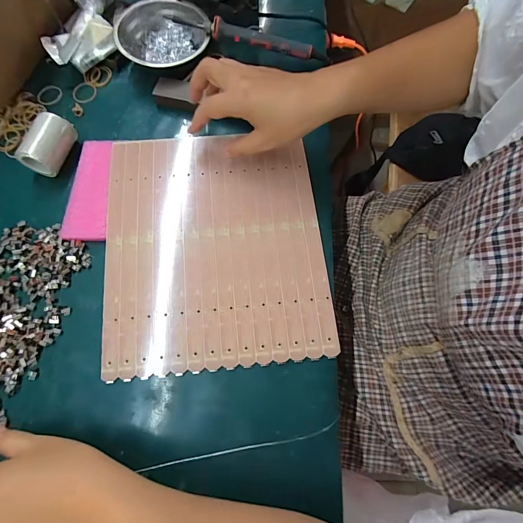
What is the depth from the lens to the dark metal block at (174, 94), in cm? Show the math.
Opposite edges: (153, 97), (195, 105)
Physical span across the line of sight: about 5.8 cm
Span in the image = sqrt((195 - 153)^2 + (105 - 97)^2) = 43 px
Focal length: about 310 px
Distance from the camera = focal length * physical span / span in the image = 310 * 5.8 / 43 = 41.8 cm
